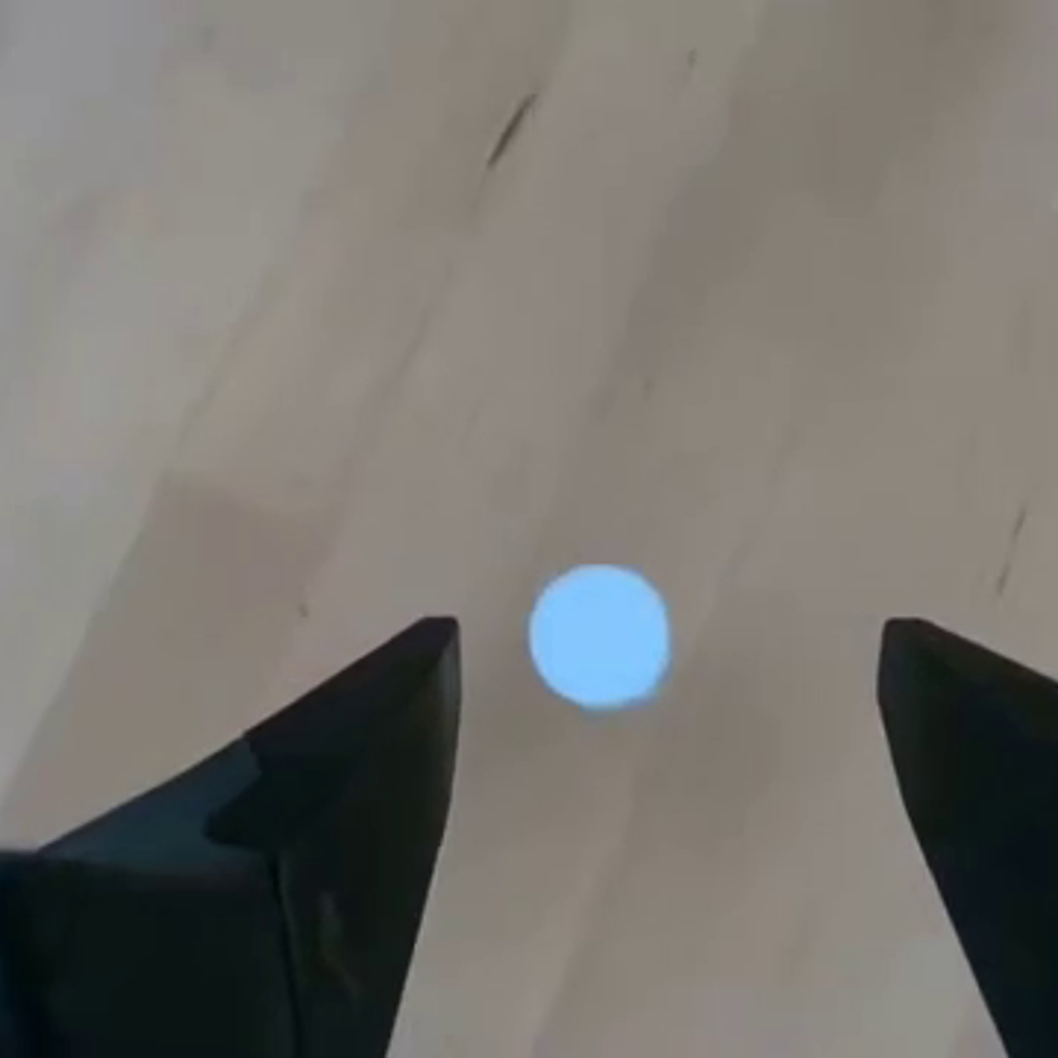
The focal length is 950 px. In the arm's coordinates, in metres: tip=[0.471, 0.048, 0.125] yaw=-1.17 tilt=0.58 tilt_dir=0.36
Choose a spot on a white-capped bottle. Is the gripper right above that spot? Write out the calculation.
White-capped bottle: at (601, 639)
Going straight down, the gripper lands at: (630, 706)
Error right in the image ≈ -0.006 m
Error up in the image ≈ 0.012 m
Image right, in the arm's axes = (cos(yaw), sin(yaw)) = (cos(-1.17), sin(-1.17)) = (0.390, -0.921)
Image up, in the arm's axes = (-sin(yaw), cos(yaw)) = (0.921, 0.390)
Move = error right × image right + error up × image up = -0.006 × (0.390, -0.921) + 0.012 × (0.921, 0.390) = (0.009, 0.010) m
Goal = tip + move = (0.471, 0.048) + (0.009, 0.010) = (0.480, 0.058) m
Length of the move = √(0.009² + 0.010²) = 0.013 m
Lined up (within 0.02 m)? 0.013 < 0.02, so yes
